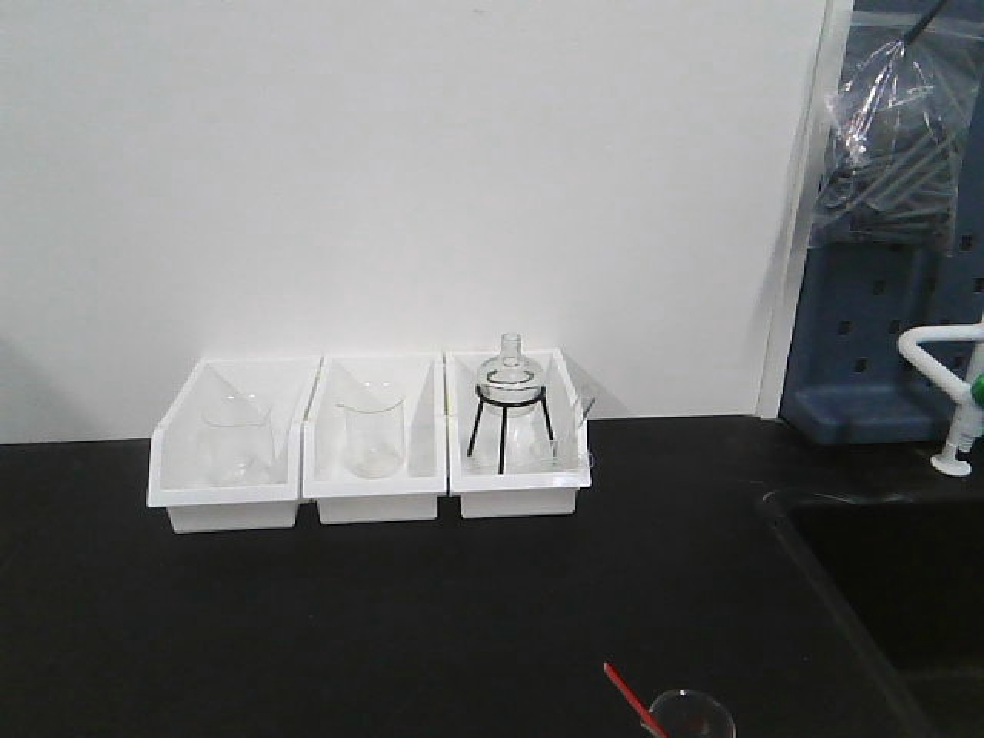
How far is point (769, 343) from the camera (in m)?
1.039
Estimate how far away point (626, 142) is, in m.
0.914
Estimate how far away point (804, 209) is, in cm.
95.0
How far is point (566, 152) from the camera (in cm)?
91.0
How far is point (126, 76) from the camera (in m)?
0.840
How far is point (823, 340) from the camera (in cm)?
101.8
